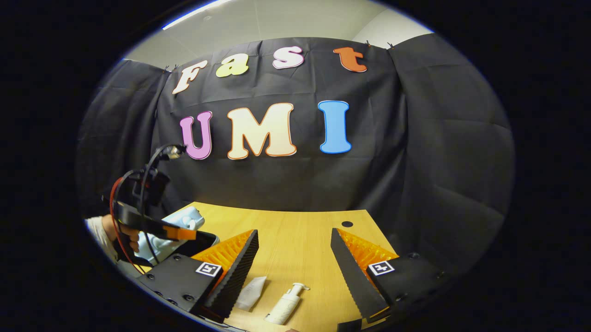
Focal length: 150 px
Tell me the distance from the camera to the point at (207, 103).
0.711 m.

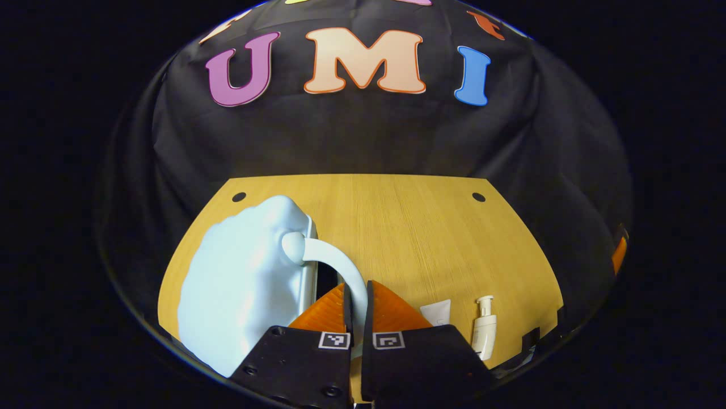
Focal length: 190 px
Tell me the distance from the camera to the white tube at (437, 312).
0.248 m.

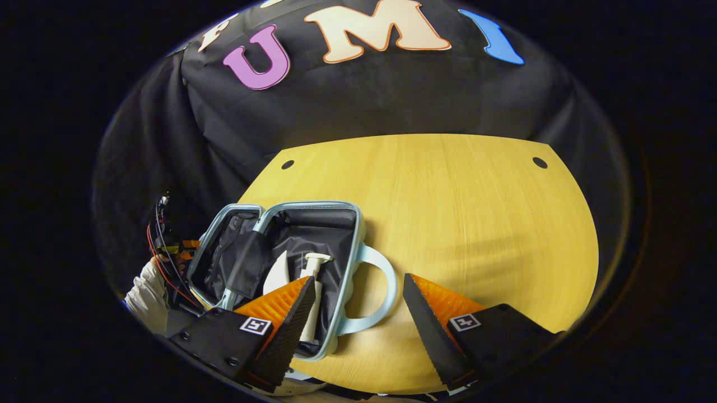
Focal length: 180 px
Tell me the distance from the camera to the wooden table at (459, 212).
0.318 m.

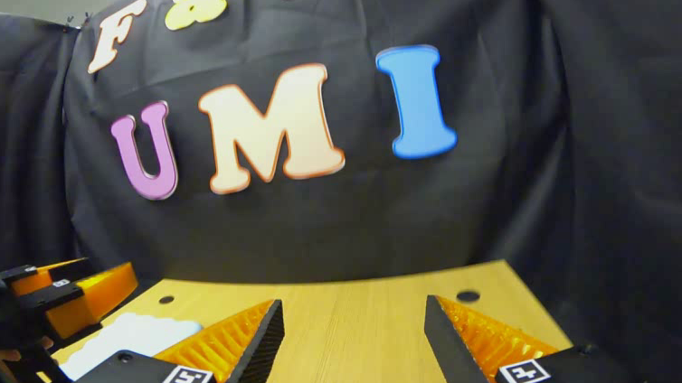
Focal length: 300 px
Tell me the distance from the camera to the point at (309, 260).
0.790 m.

